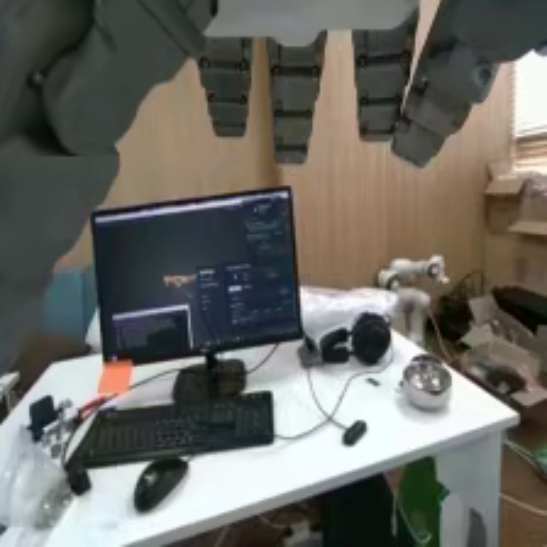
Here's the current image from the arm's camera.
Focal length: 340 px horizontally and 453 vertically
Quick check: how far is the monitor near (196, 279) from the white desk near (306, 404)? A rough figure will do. 38 cm.
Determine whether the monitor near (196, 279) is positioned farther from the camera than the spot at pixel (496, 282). Nope.
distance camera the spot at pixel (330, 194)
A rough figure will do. 261 cm.
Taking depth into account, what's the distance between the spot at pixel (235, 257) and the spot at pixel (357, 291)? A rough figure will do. 47 cm.
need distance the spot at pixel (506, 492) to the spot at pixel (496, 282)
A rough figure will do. 189 cm.
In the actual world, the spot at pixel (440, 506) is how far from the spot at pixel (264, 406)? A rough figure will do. 63 cm.
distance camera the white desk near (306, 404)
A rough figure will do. 83 cm.
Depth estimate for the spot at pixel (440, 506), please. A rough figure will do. 100 cm.
